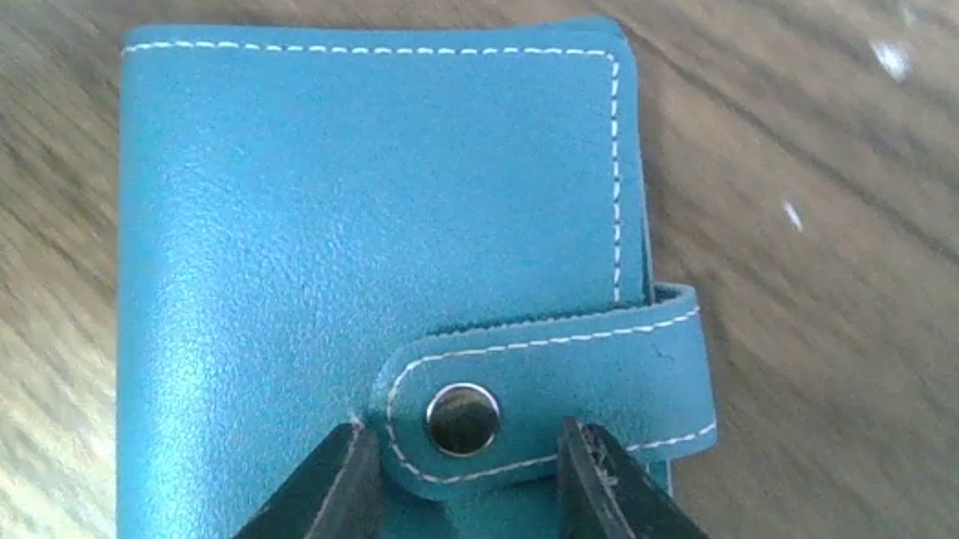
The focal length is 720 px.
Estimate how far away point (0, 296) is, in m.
0.12
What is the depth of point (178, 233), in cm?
9.6
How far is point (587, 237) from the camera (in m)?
0.10
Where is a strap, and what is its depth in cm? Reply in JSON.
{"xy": [626, 371], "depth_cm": 9.3}
